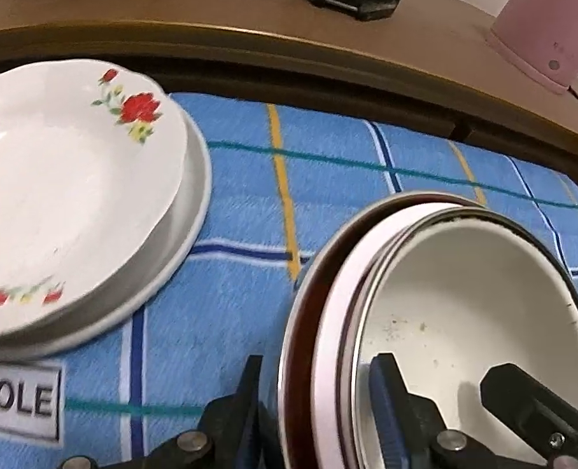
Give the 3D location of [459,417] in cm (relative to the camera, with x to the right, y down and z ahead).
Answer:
(6.5, 7.0, 12.8)

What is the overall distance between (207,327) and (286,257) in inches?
2.24

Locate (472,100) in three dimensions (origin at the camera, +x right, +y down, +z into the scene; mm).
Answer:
(167, -127, 319)

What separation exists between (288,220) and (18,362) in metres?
0.158

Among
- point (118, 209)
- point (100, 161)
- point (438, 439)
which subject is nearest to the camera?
point (438, 439)

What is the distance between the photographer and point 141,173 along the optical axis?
0.179 metres

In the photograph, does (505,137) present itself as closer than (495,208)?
No

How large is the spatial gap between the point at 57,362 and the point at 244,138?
0.173 m

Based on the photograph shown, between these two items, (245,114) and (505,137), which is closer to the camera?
(245,114)

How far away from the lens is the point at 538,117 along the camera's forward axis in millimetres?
336

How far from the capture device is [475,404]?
0.425ft

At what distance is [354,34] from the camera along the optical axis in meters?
0.301

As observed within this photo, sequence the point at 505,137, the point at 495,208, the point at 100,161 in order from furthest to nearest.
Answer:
1. the point at 505,137
2. the point at 495,208
3. the point at 100,161

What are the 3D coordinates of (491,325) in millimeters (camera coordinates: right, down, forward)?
(77, 34, 132)

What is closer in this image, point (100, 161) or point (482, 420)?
point (482, 420)

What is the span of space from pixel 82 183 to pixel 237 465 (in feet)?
0.553

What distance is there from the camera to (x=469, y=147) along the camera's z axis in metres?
0.331

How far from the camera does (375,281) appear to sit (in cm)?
8.8

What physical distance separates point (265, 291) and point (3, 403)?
0.137m

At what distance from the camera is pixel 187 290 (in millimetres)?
178

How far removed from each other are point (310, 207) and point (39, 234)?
150 millimetres

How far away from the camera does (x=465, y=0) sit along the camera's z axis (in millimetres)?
595

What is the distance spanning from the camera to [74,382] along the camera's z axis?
13.9 centimetres
